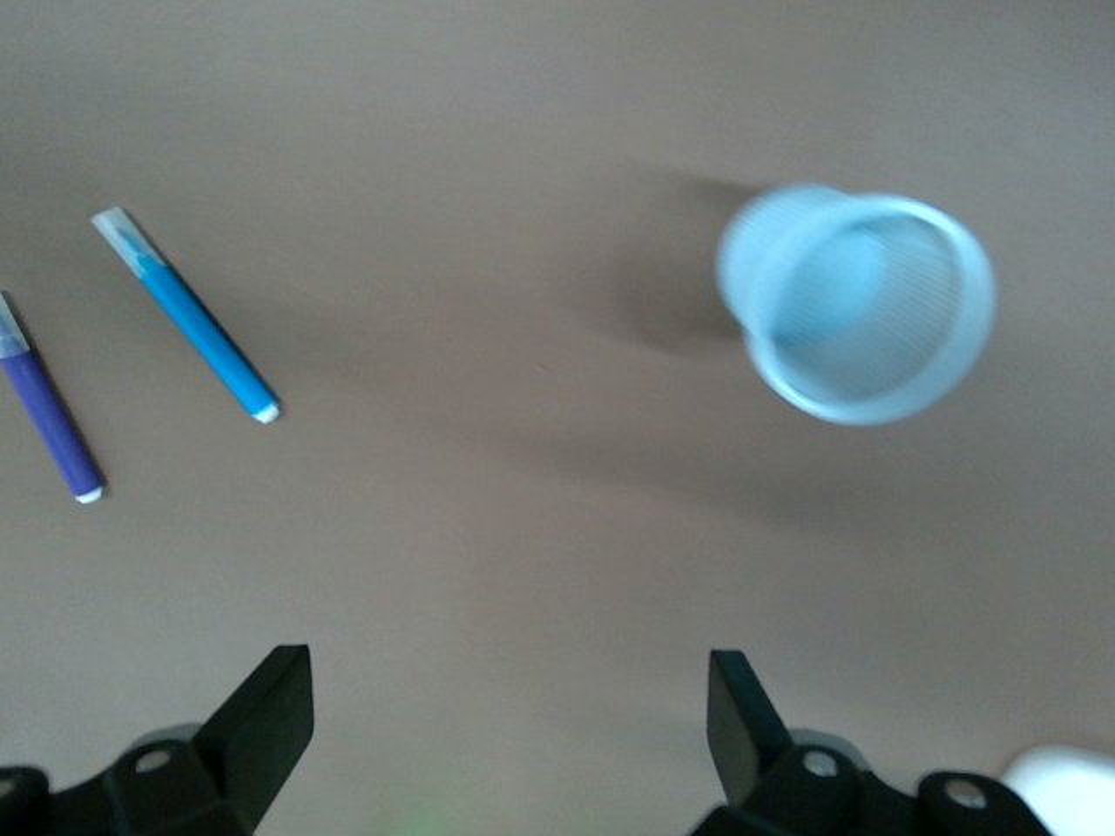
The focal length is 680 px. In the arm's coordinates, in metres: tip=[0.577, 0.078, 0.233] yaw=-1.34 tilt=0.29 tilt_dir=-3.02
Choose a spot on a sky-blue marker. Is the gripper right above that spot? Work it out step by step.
Sky-blue marker: at (114, 225)
Spot straight below the gripper: (551, 364)
Error right in the picture: about -0.226 m
Error up in the picture: about 0.078 m
Picture right, in the arm's axes = (cos(yaw), sin(yaw)) = (cos(-1.34), sin(-1.34)) = (0.229, -0.973)
Picture up, in the arm's axes = (-sin(yaw), cos(yaw)) = (0.973, 0.229)
Move = error right * picture right + error up * picture up = -0.226 * (0.229, -0.973) + 0.078 * (0.973, 0.229) = (0.024, 0.238) m
Goal = tip + move = (0.577, 0.078) + (0.024, 0.238) = (0.601, 0.316) m
Length of the move = sqrt(0.024^2 + 0.238^2) = 0.239 m
Lined up (within 0.02 m)? 0.239 >= 0.02, so no
